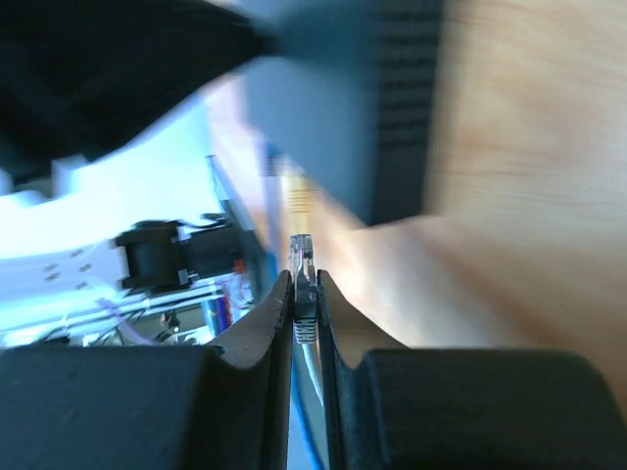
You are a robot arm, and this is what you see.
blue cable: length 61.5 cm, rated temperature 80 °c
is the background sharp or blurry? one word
blurry
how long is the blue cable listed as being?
the blue cable is listed as 61.5 cm long.
I'm trying to tell which is farther from the camera, the grey-cabled plug @ [305, 294] or the point @ [296, 199].
The point @ [296, 199].
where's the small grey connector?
between the gripper's jaws
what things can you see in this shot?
gripper jaws, small connector, cables, dark box, wooden surface
